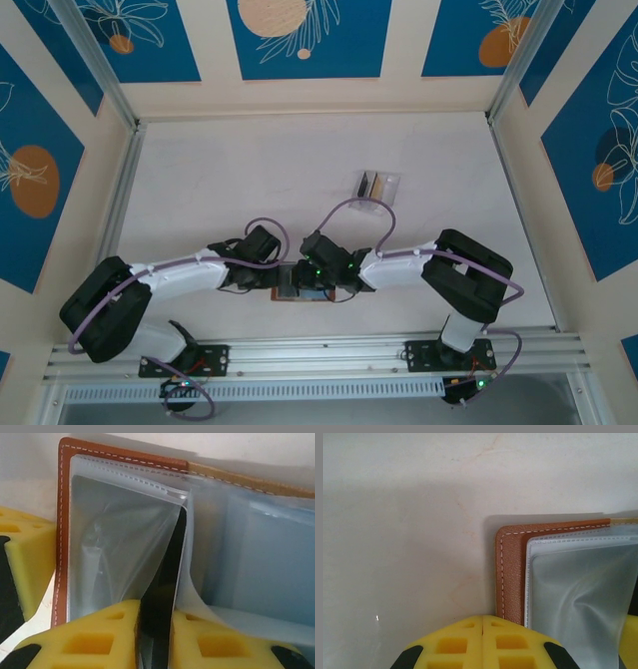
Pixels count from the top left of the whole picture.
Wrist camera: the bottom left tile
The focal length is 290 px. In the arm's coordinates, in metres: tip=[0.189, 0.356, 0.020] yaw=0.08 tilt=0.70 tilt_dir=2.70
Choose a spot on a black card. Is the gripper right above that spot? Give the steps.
Black card: pixel (163, 578)
Spot straight below the gripper: (154, 614)
Gap right in the image ≈ 0.006 m
Gap up in the image ≈ 0.016 m
Image right, in the arm's axes = (cos(yaw), sin(yaw)) = (cos(0.08), sin(0.08)) = (0.997, 0.080)
Image up, in the arm's axes = (-sin(yaw), cos(yaw)) = (-0.080, 0.997)
Move = gap right * image right + gap up * image up = 0.006 * (0.997, 0.080) + 0.016 * (-0.080, 0.997) = (0.005, 0.016) m
New position = tip + move = (0.189, 0.356) + (0.005, 0.016) = (0.194, 0.372) m
Distance to move = sqrt(0.005^2 + 0.016^2) = 0.017 m
Lined up (within 0.02 m)? 0.017 < 0.02, so yes
